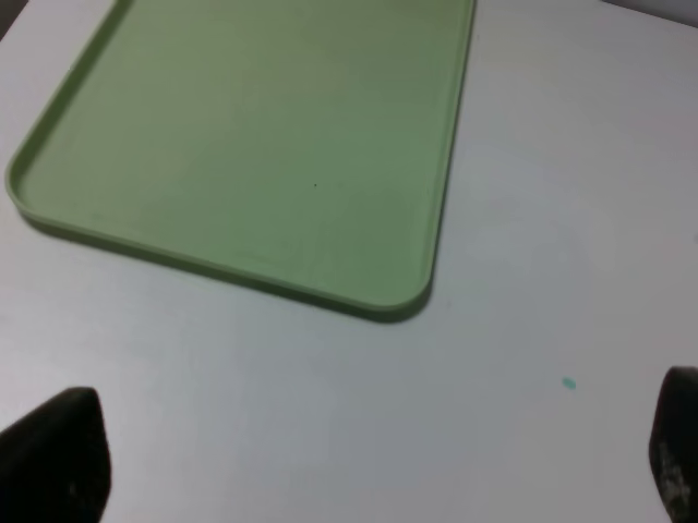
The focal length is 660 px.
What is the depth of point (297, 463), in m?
0.334
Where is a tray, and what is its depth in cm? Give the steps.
Location: (274, 143)
Edge pixels: (51, 98), (449, 164)
Apparent span = sqrt((449 - 51)**2 + (164 - 98)**2) = 403 px
True span ~ 26.2 cm
Depth = focal length * true span / apparent span = 660 * 26.2 / 403 = 42.9 cm
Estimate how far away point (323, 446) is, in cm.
34.1
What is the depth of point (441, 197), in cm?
43.2
